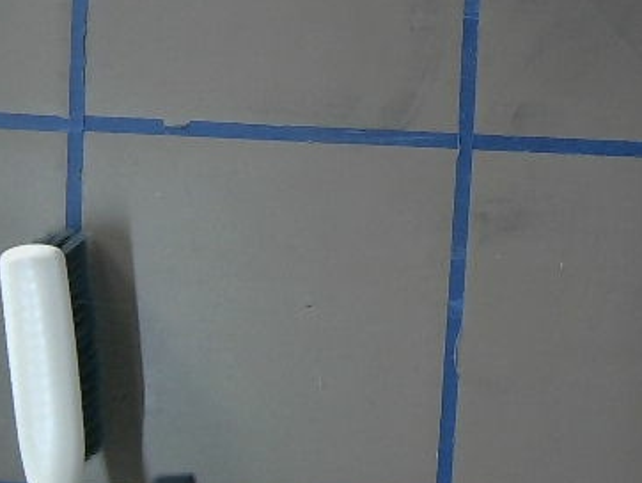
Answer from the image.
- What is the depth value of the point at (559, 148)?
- 50.0 cm, roughly.
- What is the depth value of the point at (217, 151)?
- 52.0 cm, roughly.
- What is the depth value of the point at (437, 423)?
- 53.1 cm, roughly.
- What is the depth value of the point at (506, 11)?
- 49.2 cm, roughly.
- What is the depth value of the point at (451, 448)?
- 53.2 cm, roughly.
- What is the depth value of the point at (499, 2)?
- 49.1 cm, roughly.
